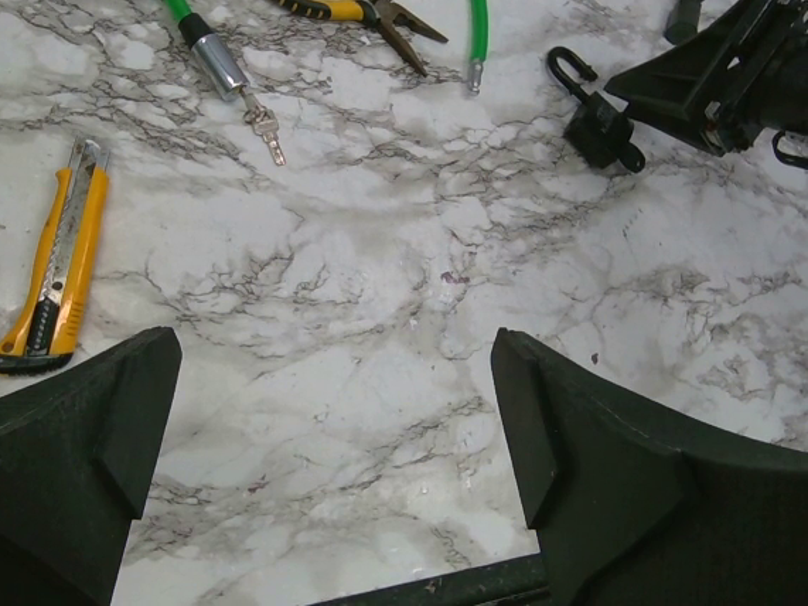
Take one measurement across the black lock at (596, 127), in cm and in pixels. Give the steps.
Actual span ≈ 12.4 cm
Edges: (546, 58), (627, 169)
Span in pixels = √((627 - 546)² + (169 - 58)²) = 137 px
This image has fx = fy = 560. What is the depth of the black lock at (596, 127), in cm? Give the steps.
Distance = focal length × actual span / span in pixels = 560 × 12.4 / 137 = 50.7 cm
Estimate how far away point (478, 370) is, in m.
0.420
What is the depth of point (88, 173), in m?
0.329
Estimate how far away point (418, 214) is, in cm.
42.5
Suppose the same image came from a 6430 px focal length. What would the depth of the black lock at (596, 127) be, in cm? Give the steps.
Distance = focal length × actual span / span in pixels = 6430 × 12.4 / 137 = 582.0 cm
